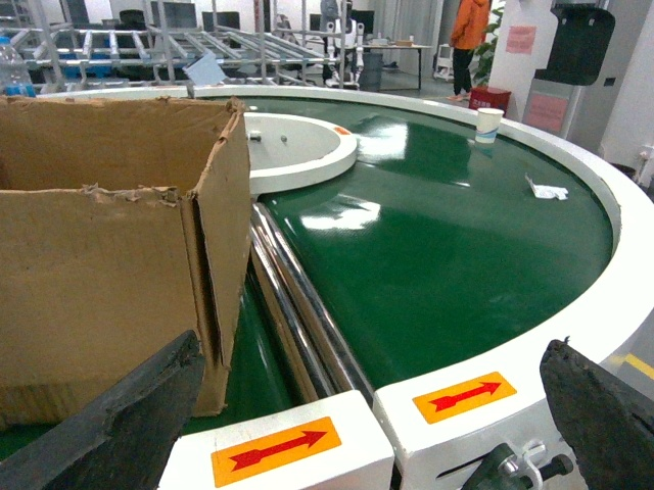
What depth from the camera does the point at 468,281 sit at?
0.548 m

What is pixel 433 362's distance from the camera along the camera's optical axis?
410 millimetres

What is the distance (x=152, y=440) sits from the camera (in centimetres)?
7.5

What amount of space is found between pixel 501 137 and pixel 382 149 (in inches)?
15.33

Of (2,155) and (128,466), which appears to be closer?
(128,466)

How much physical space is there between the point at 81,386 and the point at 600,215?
833mm

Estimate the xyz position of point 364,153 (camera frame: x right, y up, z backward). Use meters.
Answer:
(0.071, 0.247, -1.024)

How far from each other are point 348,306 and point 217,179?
0.242m

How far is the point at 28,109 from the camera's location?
479 mm

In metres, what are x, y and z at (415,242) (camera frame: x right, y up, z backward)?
(0.125, 0.016, -0.644)

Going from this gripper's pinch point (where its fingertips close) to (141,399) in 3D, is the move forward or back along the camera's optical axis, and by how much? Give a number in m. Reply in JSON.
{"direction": "back", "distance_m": 0.028}

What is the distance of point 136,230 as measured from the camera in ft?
0.779

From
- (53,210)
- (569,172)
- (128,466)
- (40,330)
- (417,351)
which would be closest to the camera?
(128,466)

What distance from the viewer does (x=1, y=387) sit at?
290 millimetres

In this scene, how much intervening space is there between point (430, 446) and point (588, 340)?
0.683ft

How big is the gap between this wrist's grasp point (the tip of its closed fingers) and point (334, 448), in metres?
0.206

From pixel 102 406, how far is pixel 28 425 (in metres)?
0.337

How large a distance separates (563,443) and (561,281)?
1.761ft

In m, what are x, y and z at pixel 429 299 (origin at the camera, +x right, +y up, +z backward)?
(0.116, -0.059, -0.508)

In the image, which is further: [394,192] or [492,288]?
[394,192]

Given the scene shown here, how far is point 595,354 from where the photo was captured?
1.206ft

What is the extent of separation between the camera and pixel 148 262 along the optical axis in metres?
0.248

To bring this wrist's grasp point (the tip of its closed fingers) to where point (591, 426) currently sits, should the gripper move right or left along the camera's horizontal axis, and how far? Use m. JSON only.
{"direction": "right", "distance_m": 0.041}

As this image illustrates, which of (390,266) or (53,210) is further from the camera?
(390,266)

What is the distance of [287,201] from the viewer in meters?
0.765

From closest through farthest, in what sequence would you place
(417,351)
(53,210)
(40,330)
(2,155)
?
(53,210) → (40,330) → (417,351) → (2,155)

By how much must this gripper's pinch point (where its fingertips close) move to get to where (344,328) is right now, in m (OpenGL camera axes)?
(0.001, -0.060, -0.346)
